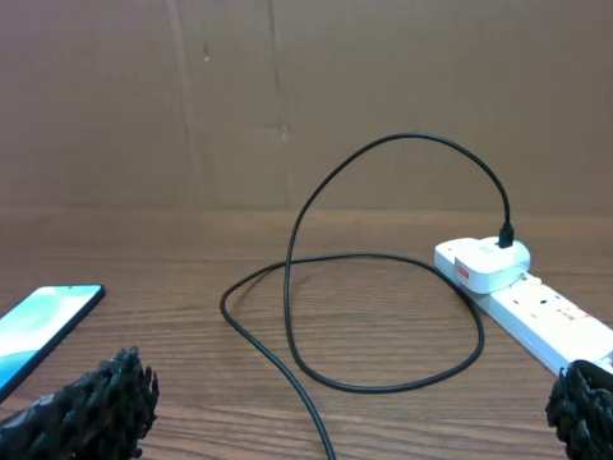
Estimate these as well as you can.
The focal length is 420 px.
Q: Does the phone lie left or right of the jaws?
A: left
Q: Robot, how far forward along the tool axis is the phone from your fingertips in millimeters?
A: 206 mm
